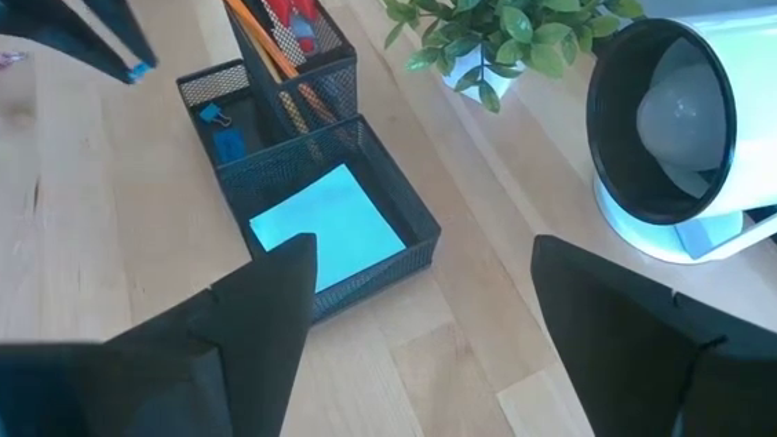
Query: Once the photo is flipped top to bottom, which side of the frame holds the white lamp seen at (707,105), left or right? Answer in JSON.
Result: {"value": "right"}
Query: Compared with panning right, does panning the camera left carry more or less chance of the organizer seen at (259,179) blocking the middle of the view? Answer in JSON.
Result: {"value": "more"}
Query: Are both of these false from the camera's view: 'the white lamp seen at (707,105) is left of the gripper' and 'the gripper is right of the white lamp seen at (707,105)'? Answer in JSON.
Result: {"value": "yes"}
